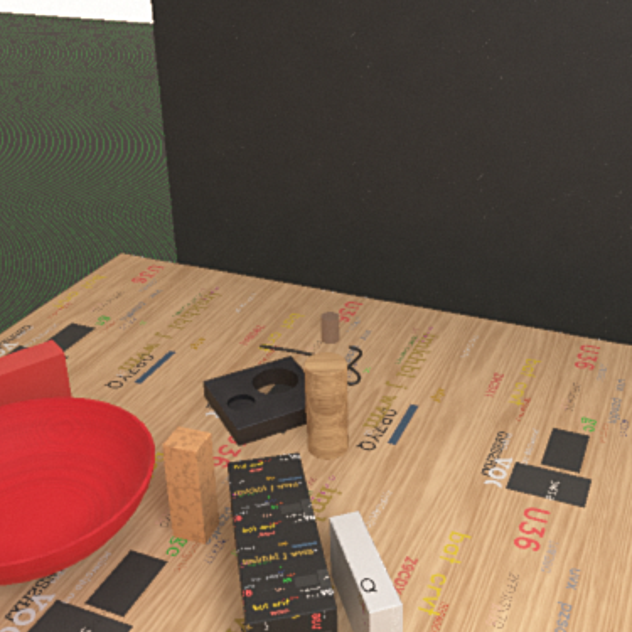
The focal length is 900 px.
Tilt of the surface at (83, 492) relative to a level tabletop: 7 degrees
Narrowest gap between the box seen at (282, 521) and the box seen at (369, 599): 8 millimeters
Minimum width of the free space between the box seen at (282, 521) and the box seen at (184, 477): 9 millimeters
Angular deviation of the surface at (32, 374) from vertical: 1 degree
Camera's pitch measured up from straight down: 61 degrees
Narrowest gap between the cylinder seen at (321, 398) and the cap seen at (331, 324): 148 millimeters
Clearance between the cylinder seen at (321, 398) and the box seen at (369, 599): 121 millimeters
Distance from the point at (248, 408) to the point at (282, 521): 187 millimeters
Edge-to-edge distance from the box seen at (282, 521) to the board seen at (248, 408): 77 millimeters
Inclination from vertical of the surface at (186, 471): 0 degrees
